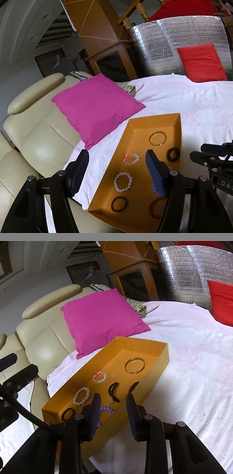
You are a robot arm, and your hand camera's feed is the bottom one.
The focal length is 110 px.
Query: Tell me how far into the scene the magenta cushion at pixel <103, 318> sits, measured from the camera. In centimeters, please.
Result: 50.6 centimeters.
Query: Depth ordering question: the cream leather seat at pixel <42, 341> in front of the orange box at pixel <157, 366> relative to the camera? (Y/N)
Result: N.
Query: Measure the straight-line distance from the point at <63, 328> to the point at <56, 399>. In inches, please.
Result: 17.4 inches.
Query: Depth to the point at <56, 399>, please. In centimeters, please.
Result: 28.5 centimeters.
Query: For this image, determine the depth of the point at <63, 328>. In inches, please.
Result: 22.8 inches.
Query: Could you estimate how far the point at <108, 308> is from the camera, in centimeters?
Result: 52.4 centimeters.
